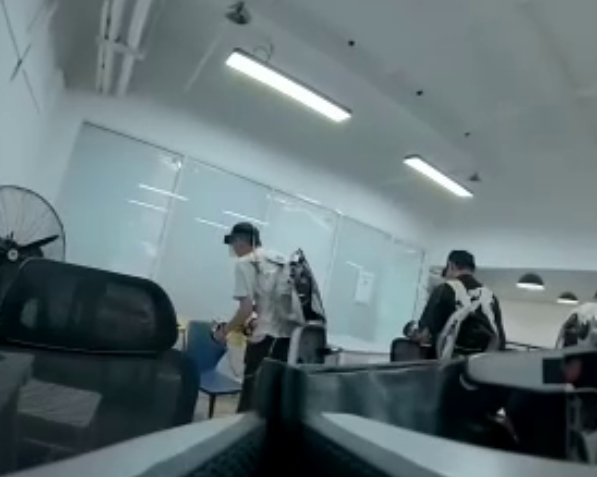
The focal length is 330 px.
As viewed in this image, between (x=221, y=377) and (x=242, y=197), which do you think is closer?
(x=221, y=377)

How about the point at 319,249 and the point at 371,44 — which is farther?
the point at 319,249

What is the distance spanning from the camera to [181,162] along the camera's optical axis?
130.78 inches

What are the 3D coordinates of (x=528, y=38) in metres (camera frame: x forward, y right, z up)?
(2.427, 2.109, 1.829)

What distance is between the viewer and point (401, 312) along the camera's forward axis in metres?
5.11

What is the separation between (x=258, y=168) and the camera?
3811 mm

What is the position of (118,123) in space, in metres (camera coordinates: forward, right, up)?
(2.956, -1.801, 1.186)

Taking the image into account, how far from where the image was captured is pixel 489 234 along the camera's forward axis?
186.62 inches

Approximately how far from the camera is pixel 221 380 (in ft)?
7.69

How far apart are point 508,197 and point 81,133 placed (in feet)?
18.56

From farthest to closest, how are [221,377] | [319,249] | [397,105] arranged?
[319,249], [397,105], [221,377]

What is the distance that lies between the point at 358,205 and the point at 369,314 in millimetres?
1601

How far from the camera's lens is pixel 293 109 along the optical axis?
4.01 meters

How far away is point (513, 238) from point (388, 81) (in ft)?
9.70

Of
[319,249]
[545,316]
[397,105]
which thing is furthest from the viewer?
[545,316]

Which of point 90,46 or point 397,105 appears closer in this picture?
point 90,46

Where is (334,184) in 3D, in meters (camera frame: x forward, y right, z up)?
(4.415, 0.489, 0.739)

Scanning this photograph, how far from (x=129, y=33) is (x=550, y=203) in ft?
17.60

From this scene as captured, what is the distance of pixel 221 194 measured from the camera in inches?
140.30

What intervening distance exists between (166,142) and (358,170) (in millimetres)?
2642

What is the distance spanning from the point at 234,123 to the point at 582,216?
4.72 metres

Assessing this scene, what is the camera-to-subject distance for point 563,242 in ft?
12.76

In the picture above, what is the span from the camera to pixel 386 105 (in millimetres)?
3617
